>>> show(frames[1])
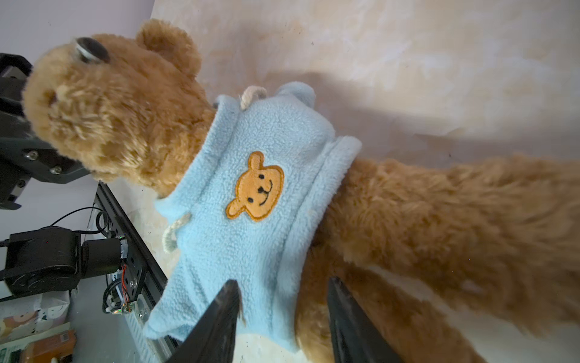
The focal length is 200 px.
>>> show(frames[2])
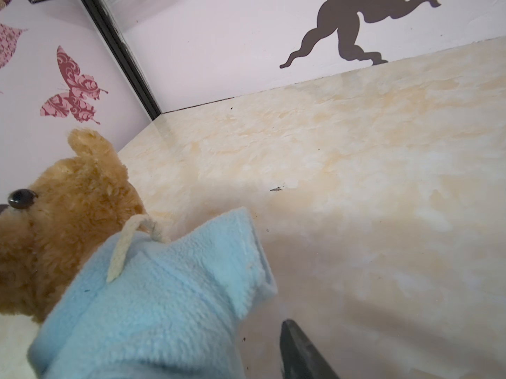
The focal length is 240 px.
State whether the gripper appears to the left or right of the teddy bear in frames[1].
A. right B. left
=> B
